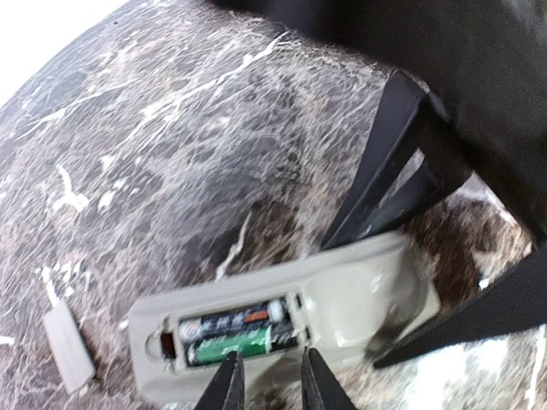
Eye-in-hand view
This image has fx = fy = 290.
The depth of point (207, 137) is 18.3 cm.
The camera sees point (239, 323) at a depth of 10.5 cm.
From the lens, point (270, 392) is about 10.9 cm away.
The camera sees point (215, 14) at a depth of 28.2 cm.
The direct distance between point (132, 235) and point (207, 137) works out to 7.7 cm.
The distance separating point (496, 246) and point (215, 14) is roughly 33.9 cm.
